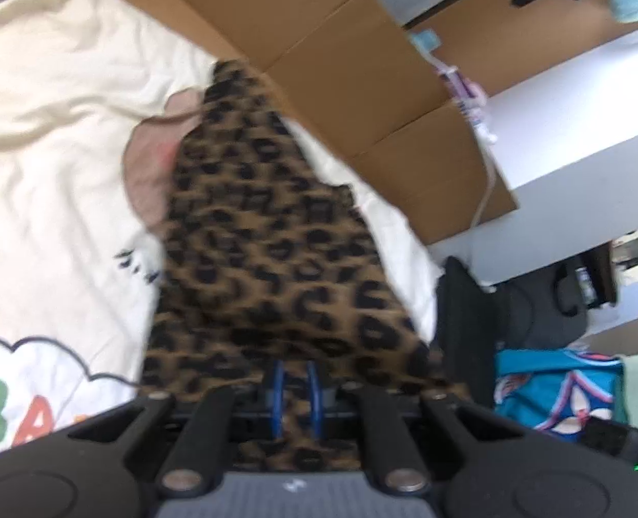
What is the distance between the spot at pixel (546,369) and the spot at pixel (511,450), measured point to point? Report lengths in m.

about 0.772 m

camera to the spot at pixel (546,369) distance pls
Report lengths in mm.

about 667 mm

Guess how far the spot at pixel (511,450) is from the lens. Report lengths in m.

about 0.063 m

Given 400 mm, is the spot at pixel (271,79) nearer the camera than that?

no

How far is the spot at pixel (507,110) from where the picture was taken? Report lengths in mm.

about 729 mm

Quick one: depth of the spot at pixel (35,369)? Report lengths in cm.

about 18.5 cm

